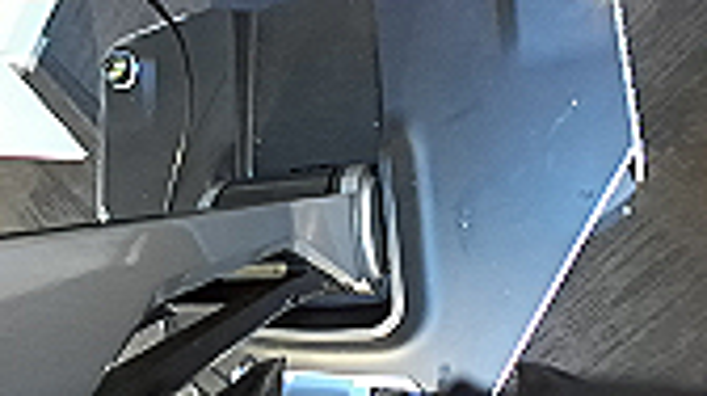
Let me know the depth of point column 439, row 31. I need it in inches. I'd say 16.0 in.
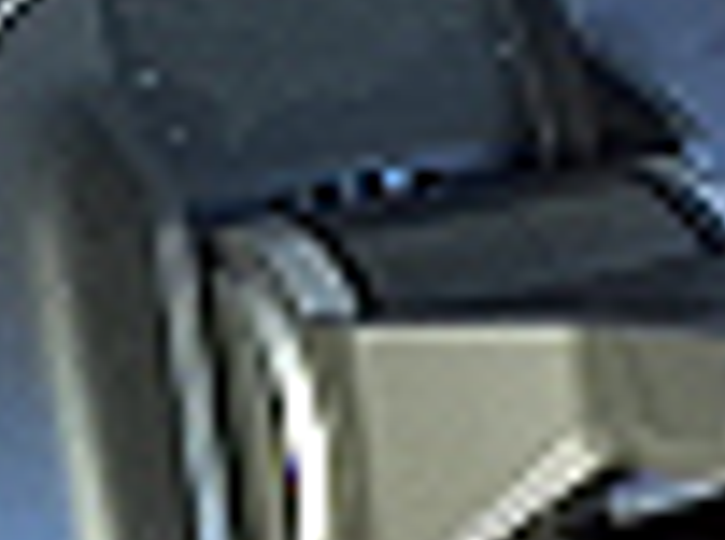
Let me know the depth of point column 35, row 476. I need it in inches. I'd say 15.4 in.
